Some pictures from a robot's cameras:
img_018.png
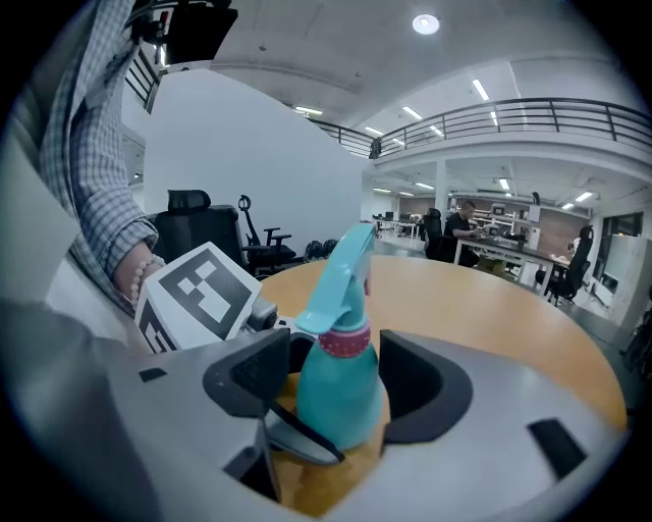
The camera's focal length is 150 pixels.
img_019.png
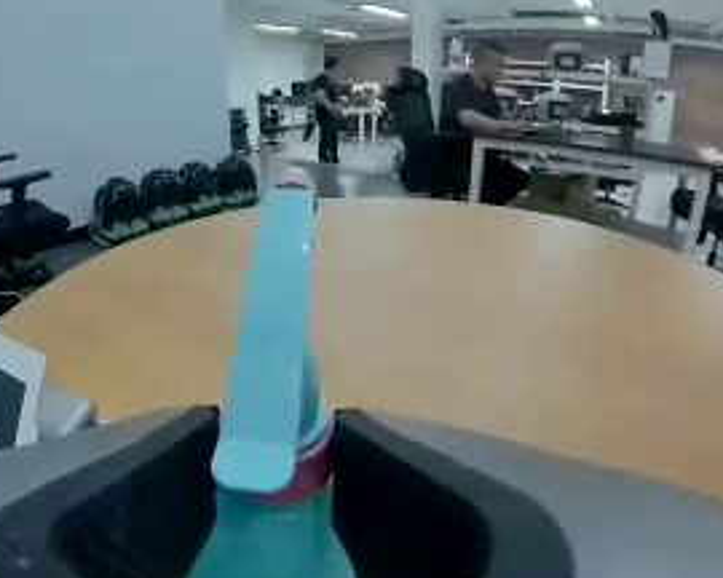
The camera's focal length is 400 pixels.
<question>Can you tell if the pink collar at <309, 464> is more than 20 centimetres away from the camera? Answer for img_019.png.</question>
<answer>No</answer>
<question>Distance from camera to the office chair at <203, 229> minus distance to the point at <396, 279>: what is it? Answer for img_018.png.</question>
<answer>The office chair at <203, 229> sits 64.2 centimetres further back.</answer>
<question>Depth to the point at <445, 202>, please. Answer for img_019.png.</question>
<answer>About 87.3 centimetres.</answer>
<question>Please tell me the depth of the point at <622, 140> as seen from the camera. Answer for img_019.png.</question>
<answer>Somewhere near 210.4 centimetres.</answer>
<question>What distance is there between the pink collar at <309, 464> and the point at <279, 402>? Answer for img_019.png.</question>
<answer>~2.3 centimetres</answer>
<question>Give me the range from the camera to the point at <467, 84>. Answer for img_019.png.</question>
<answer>I'd say 239.8 centimetres.</answer>
